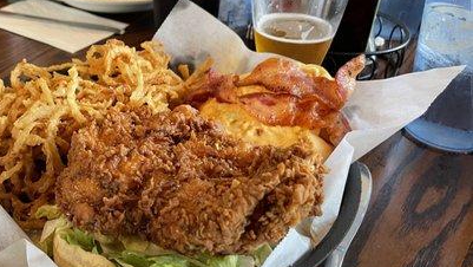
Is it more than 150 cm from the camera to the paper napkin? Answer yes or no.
No
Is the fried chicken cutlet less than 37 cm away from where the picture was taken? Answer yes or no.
No
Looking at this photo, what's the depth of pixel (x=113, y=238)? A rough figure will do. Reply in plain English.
54 cm.
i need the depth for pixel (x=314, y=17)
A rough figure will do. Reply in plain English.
About 73 cm.
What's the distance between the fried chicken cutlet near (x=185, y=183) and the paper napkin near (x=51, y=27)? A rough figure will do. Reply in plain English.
Roughly 38 cm in a straight line.
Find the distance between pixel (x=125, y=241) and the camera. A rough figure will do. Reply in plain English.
I'd estimate 54 cm.
